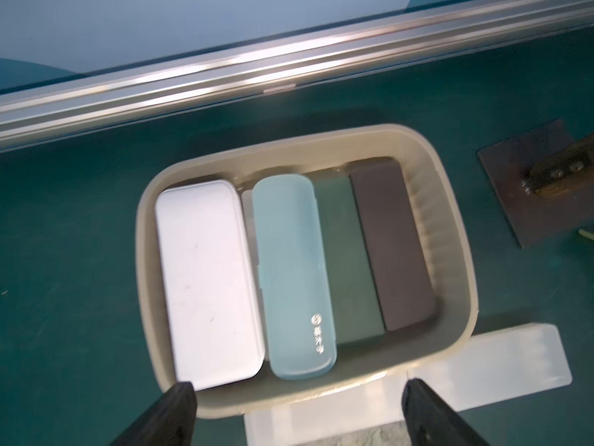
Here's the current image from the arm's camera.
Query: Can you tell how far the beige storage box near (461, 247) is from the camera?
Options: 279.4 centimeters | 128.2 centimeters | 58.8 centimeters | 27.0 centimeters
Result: 27.0 centimeters
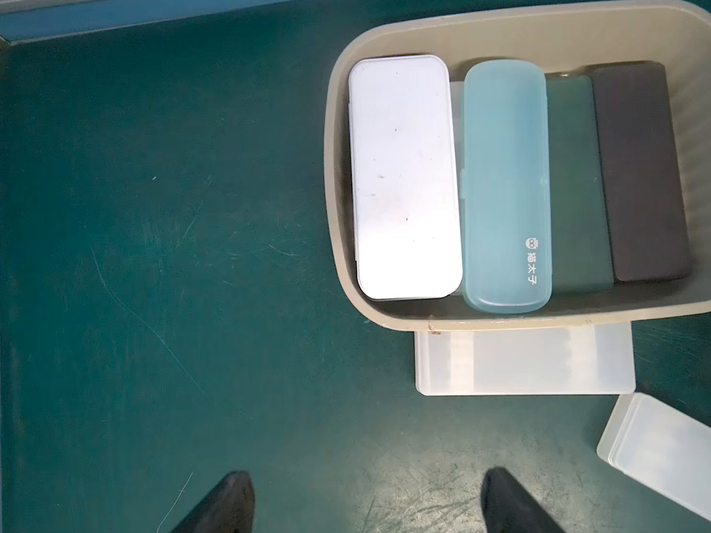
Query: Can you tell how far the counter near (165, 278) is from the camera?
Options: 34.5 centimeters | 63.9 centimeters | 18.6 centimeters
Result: 34.5 centimeters
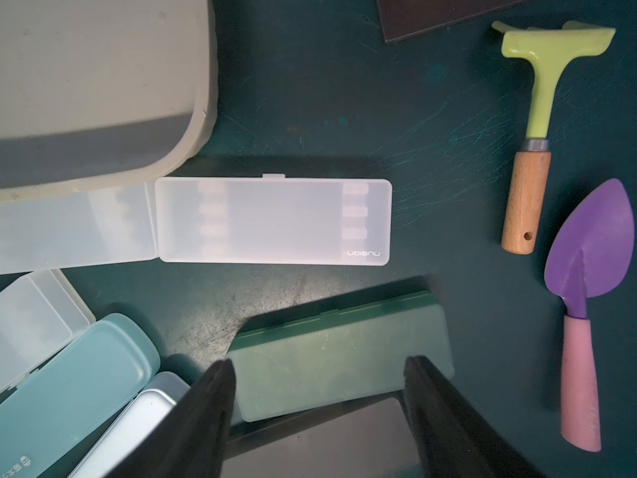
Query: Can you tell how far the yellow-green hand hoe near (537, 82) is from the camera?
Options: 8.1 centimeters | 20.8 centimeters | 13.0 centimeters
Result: 20.8 centimeters
